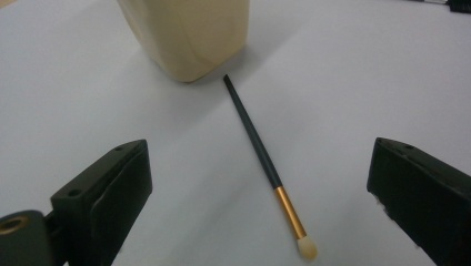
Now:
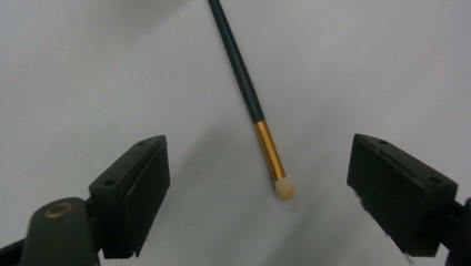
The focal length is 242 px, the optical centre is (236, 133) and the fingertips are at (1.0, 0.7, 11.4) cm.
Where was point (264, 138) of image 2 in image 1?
[283, 200]
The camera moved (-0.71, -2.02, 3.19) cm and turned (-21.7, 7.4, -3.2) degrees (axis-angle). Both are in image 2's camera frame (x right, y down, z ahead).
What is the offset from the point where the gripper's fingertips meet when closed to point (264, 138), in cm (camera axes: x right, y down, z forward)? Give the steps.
In image 1: (283, 200)
Lens distortion: small
Without the rotation = (283, 200) rotated by (21.7, -7.4, 3.2) degrees = (249, 108)
Parallax in y = 108 - 138 = -30 px
Pixels from centre = 108 - 133 = -25 px
Depth = (focal length * move down - pixels from centre * move ahead) / parallax = (242 * (-2.02) - (-25) * 3.19) / (-30) = (-488.84 - (-79.75)) / (-30) = -409.09 / (-30) = 13.6 cm
Right of the camera = (x - centre x) * depth / focal length = (264 - 236) * 13.6 / 242 = 1.6 cm
Down from the camera = (y - centre y) * depth / focal length = (138 - 133) * 13.6 / 242 = 0.3 cm
From the fingertips = (right, down, depth) - fingertips = (1.6, 0.3, 13.6) - (1.0, 0.7, 11.4) = (0.6, -0.4, 2.2) cm
Would closing now pinch that exact spot? no
